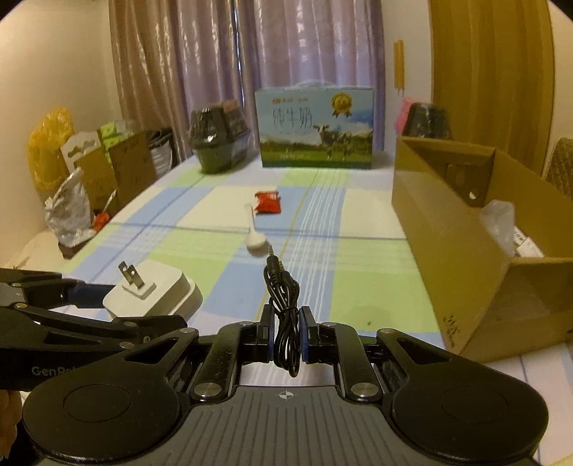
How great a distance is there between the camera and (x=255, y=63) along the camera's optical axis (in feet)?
4.19

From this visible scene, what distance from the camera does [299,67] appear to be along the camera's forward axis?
4.162 ft

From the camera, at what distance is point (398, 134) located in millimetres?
564

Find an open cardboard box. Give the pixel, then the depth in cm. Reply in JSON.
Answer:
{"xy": [447, 229], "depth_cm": 22.5}

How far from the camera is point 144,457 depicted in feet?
0.11

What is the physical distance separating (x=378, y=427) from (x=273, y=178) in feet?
1.93

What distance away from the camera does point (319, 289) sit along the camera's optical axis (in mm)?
314

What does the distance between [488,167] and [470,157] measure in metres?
0.05

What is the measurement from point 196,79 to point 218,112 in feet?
3.69

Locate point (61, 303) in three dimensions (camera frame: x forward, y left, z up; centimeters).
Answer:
(13.8, 15.9, -3.9)

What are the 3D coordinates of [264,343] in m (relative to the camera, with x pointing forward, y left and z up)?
(0.094, 0.008, -0.035)

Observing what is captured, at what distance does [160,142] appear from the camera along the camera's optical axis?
4.602 feet

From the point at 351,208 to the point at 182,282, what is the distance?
35.9 centimetres

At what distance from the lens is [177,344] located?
78 millimetres

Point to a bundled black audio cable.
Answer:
(284, 304)

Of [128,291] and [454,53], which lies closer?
[128,291]

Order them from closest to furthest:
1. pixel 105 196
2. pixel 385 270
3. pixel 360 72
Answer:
pixel 385 270
pixel 105 196
pixel 360 72

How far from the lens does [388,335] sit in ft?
0.28

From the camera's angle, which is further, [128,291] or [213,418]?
[128,291]
